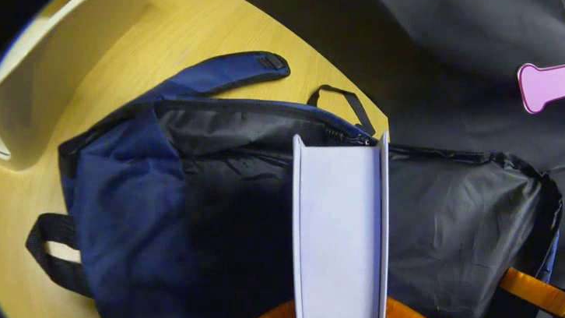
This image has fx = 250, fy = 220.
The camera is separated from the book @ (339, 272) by 4 inches.
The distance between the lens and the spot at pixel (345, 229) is 4 inches.
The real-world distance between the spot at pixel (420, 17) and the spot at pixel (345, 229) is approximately 17 inches.
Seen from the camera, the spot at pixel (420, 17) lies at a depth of 12 inches.
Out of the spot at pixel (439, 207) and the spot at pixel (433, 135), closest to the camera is the spot at pixel (439, 207).
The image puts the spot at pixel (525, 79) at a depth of 12 inches.
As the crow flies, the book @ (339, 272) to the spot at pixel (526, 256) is 7 inches.
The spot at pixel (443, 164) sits 7 inches from the camera.
